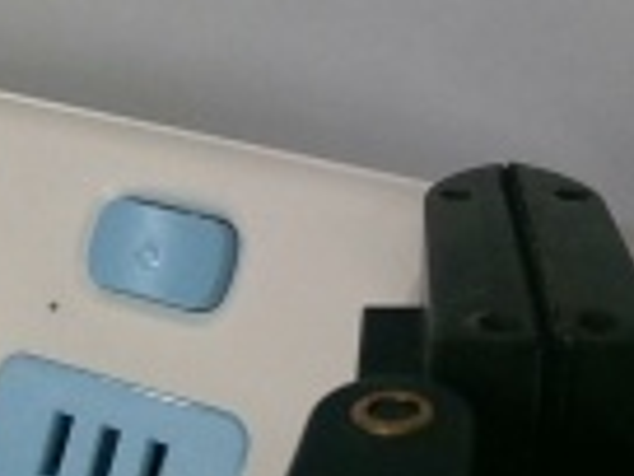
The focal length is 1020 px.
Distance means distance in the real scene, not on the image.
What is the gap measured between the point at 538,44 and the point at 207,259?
0.189ft

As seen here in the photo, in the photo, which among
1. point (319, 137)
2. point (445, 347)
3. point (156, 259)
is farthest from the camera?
point (319, 137)

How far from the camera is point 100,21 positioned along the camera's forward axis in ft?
0.541

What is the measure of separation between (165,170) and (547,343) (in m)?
0.066

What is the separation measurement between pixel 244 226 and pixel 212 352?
0.050ft

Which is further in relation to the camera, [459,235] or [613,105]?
[613,105]

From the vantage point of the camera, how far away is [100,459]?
12.3 centimetres

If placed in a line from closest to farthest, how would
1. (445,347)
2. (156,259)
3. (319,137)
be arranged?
(445,347), (156,259), (319,137)

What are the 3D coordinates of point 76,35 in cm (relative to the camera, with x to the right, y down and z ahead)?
(-3.8, -3.3, 16.6)

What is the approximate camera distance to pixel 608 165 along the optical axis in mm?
137

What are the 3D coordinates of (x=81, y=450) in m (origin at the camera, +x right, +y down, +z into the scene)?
(-0.027, 0.025, 0.123)

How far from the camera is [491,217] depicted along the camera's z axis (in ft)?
0.296

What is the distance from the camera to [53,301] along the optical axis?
0.417 ft

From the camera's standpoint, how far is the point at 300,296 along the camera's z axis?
4.65 inches

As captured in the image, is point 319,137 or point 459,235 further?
point 319,137

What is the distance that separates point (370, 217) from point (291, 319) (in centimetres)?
1.5

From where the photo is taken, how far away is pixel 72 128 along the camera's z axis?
13.1 centimetres

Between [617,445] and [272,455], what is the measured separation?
0.053 meters

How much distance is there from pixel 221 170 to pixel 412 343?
0.047 meters

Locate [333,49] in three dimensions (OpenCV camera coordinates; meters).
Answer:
(0.003, -0.029, 0.152)

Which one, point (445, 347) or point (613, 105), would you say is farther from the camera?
point (613, 105)

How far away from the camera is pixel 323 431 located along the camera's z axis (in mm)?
67

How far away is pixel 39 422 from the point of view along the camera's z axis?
0.125 m
